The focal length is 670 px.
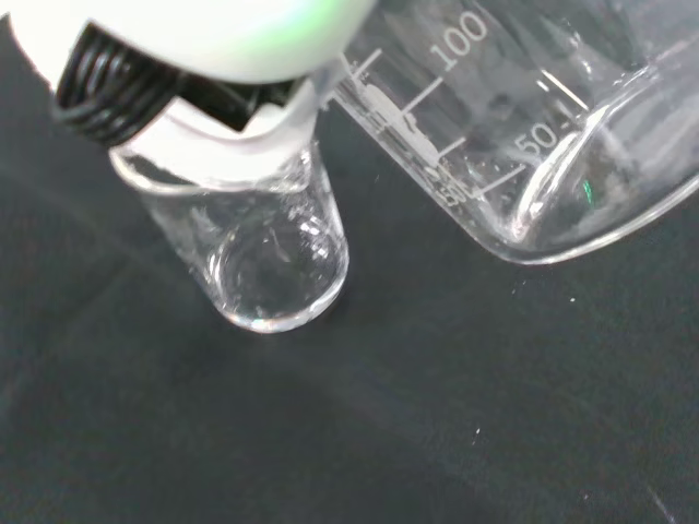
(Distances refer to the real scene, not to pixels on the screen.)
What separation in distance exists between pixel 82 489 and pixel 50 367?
0.199 feet

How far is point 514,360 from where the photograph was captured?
0.26 m

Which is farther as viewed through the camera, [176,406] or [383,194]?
[383,194]

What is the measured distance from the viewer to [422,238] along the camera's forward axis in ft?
0.99

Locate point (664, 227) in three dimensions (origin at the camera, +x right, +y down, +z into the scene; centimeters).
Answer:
(13.2, -1.5, 28.6)

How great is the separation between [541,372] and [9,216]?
27.6 centimetres

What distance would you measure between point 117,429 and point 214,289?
0.232 ft

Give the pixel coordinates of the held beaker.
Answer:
(524, 130)

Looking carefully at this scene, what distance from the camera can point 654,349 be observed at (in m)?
0.26

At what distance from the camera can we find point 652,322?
263 millimetres

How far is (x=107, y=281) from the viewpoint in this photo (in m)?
0.32

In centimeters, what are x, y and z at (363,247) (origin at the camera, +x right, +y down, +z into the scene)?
(0.5, -0.7, 30.4)

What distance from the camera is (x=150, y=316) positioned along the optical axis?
302mm

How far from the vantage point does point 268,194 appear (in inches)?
9.28

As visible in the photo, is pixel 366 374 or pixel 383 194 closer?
pixel 366 374

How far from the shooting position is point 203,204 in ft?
0.75

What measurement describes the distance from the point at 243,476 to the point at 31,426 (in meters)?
0.10

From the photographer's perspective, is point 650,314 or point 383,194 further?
point 383,194

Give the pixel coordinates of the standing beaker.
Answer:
(256, 257)
